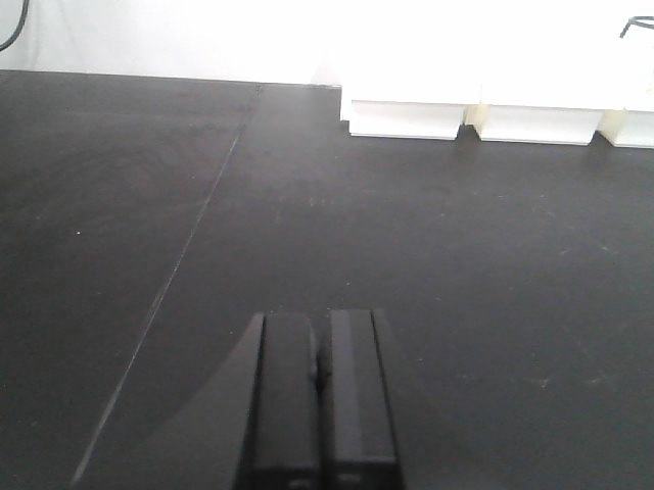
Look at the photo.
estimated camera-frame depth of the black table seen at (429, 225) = 452 millimetres.
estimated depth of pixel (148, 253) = 404 millimetres.
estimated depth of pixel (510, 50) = 741 millimetres.
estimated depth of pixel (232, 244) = 417 millimetres.
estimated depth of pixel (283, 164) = 547 millimetres.
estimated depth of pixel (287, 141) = 602 millimetres.
